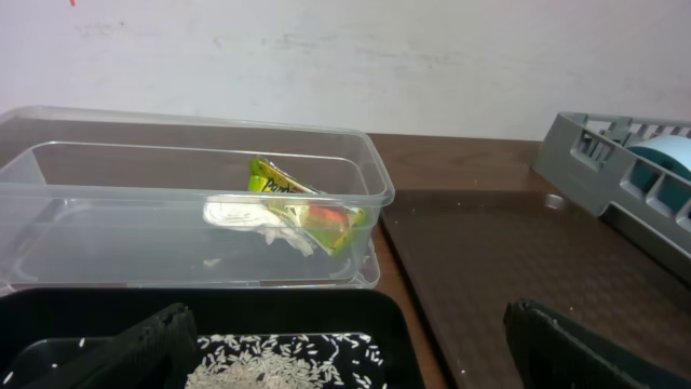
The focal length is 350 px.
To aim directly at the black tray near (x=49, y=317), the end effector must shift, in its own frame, down.
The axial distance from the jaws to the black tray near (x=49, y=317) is 0.102 meters.
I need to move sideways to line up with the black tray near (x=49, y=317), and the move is 0.201 meters left.
